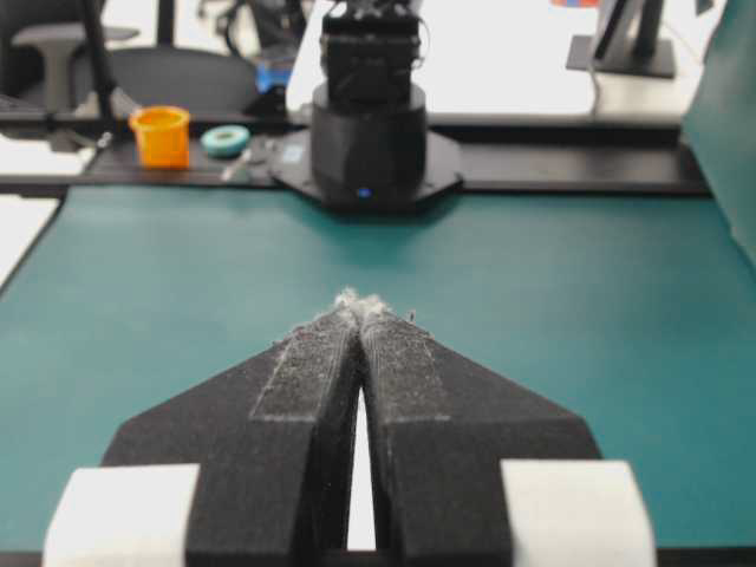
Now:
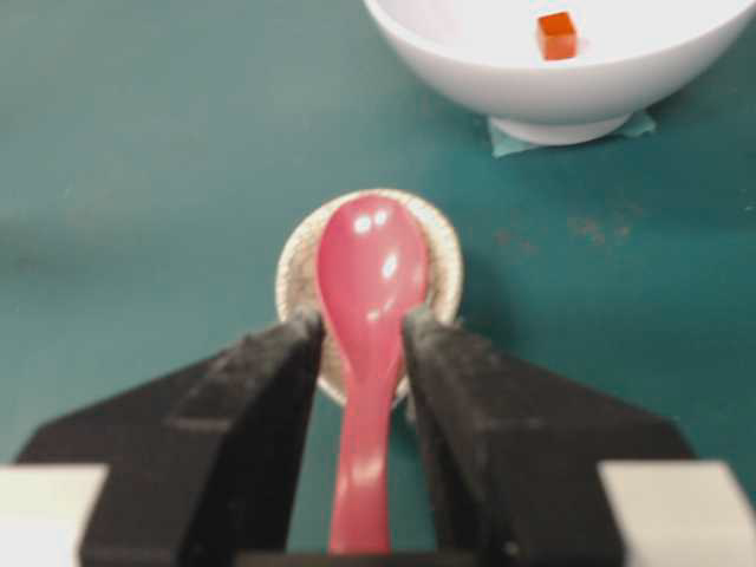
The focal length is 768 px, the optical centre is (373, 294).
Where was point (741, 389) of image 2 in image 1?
out of view
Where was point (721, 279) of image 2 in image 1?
out of view
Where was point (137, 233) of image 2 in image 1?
out of view
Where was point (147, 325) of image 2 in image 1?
out of view
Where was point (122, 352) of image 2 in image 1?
out of view
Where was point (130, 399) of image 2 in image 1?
on the gripper
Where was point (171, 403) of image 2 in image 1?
on the gripper
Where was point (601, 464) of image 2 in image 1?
on the gripper
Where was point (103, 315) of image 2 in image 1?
out of view
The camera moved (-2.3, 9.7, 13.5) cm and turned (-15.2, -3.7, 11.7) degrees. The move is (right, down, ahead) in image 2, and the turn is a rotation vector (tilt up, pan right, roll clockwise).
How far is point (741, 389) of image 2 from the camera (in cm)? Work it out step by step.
Same point in image 1: out of view, so can't triangulate
Depth ≈ 24.2 cm
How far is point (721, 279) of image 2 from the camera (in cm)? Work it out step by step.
Same point in image 1: out of view, so can't triangulate
Depth ≈ 27.0 cm
